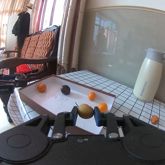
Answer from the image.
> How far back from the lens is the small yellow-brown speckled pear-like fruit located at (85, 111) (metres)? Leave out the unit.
0.131
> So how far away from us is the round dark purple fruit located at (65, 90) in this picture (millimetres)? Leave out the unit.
396
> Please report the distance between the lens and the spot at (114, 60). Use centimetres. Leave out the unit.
62.9
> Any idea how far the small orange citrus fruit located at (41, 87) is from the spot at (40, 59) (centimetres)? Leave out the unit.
47.9
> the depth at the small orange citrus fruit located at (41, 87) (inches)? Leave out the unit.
15.3
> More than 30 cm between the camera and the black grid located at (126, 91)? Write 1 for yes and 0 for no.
1
